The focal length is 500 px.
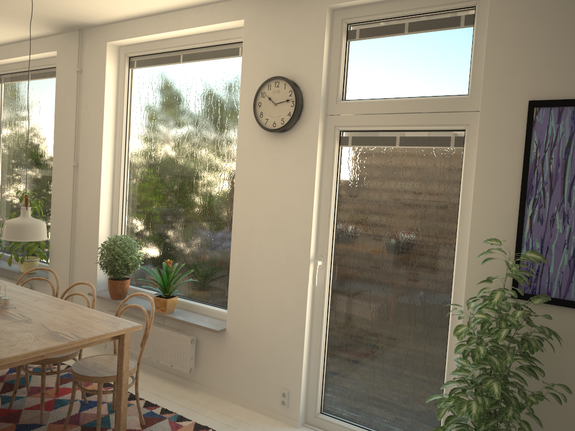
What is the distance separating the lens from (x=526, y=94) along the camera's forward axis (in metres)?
2.51

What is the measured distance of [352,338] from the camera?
3.20 metres

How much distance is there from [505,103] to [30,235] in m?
2.57

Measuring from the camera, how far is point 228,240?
3.85m

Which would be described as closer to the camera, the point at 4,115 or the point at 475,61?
the point at 475,61

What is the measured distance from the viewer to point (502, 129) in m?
2.57

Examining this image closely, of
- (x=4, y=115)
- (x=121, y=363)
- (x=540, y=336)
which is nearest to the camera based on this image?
(x=540, y=336)

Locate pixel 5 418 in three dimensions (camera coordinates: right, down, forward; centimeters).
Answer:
(-179, 131, 315)

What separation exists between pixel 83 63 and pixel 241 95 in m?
1.94

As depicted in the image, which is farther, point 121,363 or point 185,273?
point 185,273

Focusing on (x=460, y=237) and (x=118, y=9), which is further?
(x=118, y=9)

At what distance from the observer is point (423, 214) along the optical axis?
2.93 m

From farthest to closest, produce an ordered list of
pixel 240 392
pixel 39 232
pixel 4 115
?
1. pixel 4 115
2. pixel 240 392
3. pixel 39 232

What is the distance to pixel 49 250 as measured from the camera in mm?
5240

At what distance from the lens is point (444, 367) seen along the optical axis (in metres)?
2.87

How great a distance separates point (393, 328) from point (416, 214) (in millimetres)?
716

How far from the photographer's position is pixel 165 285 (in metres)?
3.92

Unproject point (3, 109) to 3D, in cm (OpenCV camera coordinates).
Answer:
(-327, -118, 573)

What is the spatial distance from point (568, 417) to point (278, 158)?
2.18 metres

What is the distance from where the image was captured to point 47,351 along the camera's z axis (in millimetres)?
2372

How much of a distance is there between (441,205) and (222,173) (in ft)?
5.72

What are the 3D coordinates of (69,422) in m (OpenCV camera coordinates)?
(-1.38, 1.34, 3.16)

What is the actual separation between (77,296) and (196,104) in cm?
217
